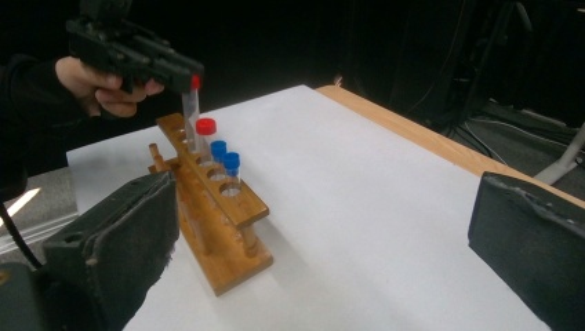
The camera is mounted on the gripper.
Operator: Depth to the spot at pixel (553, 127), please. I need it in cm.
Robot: 177.7 cm.
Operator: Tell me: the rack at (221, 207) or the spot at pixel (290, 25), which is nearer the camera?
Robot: The rack at (221, 207) is in front.
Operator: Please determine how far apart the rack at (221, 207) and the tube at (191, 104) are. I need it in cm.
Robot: Somewhere around 11.9 cm.
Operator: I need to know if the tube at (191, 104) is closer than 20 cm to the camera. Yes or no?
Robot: No.
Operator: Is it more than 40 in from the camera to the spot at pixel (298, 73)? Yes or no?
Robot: Yes.
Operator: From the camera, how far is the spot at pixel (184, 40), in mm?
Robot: Maybe 1174 mm.
